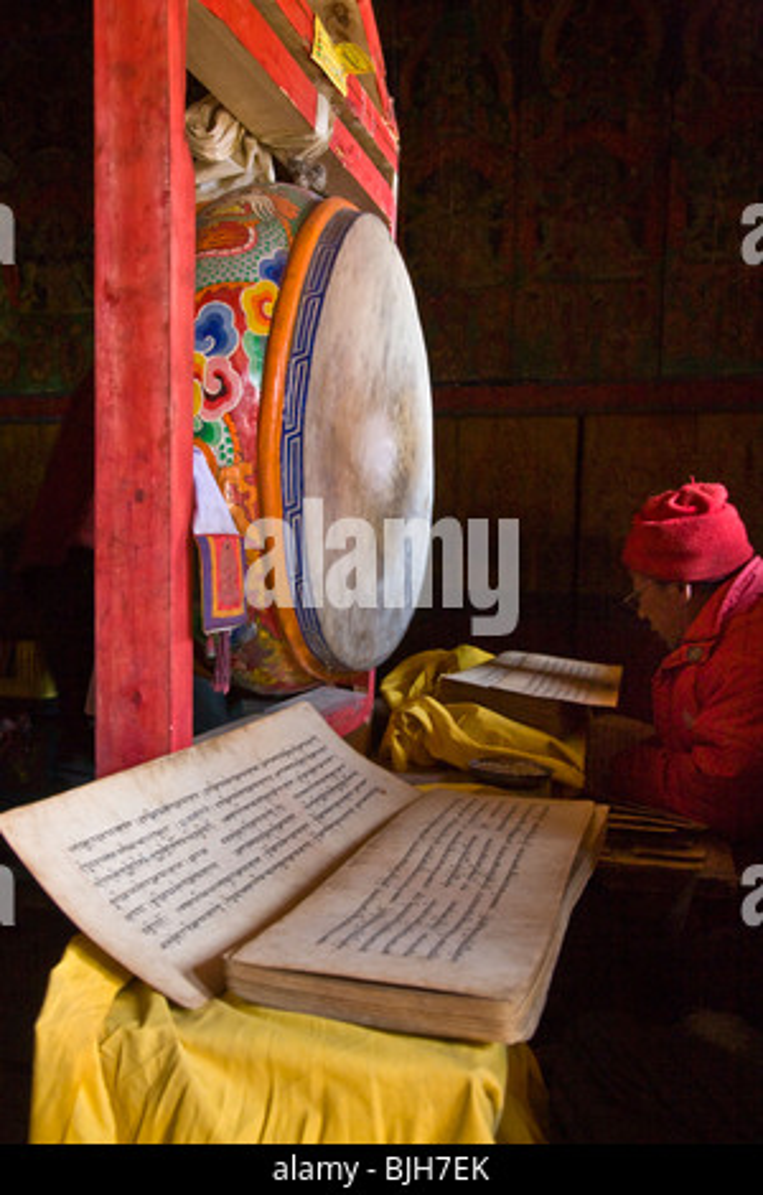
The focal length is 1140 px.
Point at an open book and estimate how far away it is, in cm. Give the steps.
Location: (537, 690)
Edges: (438, 685), (619, 692)
Size in the image = √((619 - 438)² + (692 - 685)²) = 181 px
Actual size ≈ 35.5 cm
Depth = focal length · actual size / size in the image = 1140 · 35.5 / 181 = 223.6 cm
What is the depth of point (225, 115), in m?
1.74
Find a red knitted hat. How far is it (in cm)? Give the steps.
Location: (687, 535)
Edges: (624, 547), (743, 527)
Size in the image = √((743 - 624)² + (547 - 527)²) = 121 px
Actual size ≈ 20.9 cm
Depth = focal length · actual size / size in the image = 1140 · 20.9 / 121 = 196.9 cm
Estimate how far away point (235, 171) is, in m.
1.82
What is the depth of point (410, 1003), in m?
0.99
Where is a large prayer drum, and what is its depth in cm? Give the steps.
Location: (311, 430)
Edges: (291, 186), (336, 680)
Size in the image = √((336 - 291)² + (680 - 186)²) = 496 px
Actual size ≈ 71.5 cm
Depth = focal length · actual size / size in the image = 1140 · 71.5 / 496 = 164.3 cm
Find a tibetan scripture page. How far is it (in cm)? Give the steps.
Location: (436, 919)
Edges: (242, 995), (598, 845)
Size in the image = √((598 - 242)² + (995 - 845)²) = 386 px
Actual size ≈ 37.0 cm
Depth = focal length · actual size / size in the image = 1140 · 37.0 / 386 = 109.3 cm
